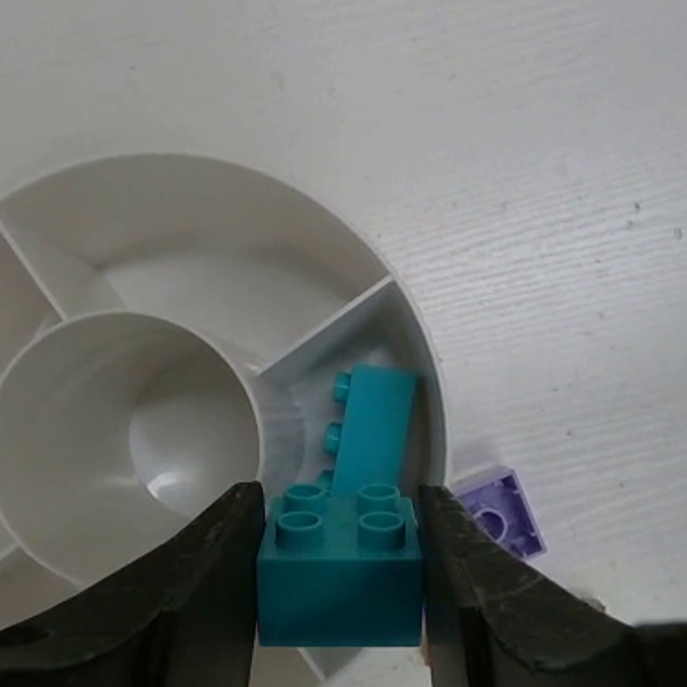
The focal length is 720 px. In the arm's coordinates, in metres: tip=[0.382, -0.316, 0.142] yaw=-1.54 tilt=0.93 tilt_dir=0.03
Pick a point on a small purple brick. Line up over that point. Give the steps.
Small purple brick: at (494, 499)
Spot straight below the gripper: (339, 500)
Error right in the picture ≈ 0.052 m
Error up in the picture ≈ -0.007 m
Picture right, in the arm's axes = (cos(yaw), sin(yaw)) = (cos(-1.54), sin(-1.54)) = (0.031, -1.000)
Picture up, in the arm's axes = (-sin(yaw), cos(yaw)) = (1.000, 0.031)
Move = error right × picture right + error up × picture up = 0.052 × (0.031, -1.000) + (-0.007) × (1.000, 0.031) = (-0.005, -0.052) m
New position = tip + move = (0.382, -0.316) + (-0.005, -0.052) = (0.377, -0.368) m
Distance to move = √((-0.005)² + (-0.052)²) = 0.052 m
Lined up before moving (within 0.02 m)? 0.052 ≥ 0.02, so no
